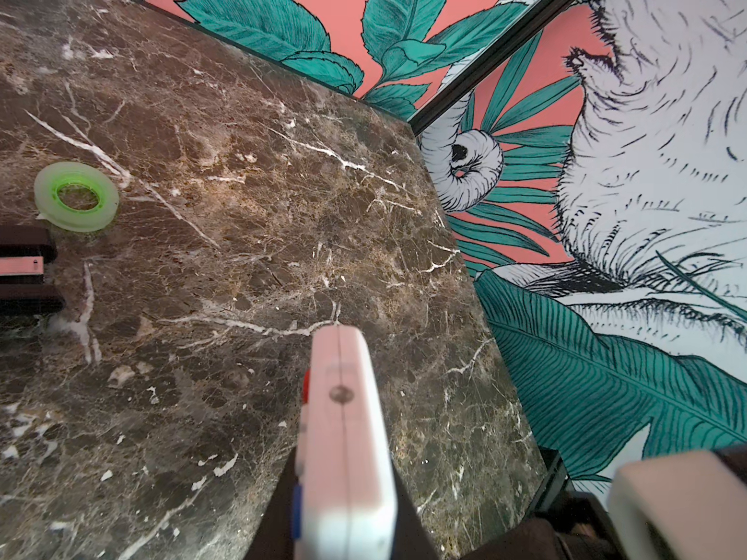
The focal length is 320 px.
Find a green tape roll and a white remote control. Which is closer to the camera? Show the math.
Green tape roll: at (60, 174), depth ≈ 24.1 cm
White remote control: at (344, 502), depth ≈ 4.8 cm
Comparison: 4.8 < 24.1
Closer: white remote control
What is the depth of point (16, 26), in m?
0.269
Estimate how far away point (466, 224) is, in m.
0.736
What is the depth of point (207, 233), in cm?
31.7
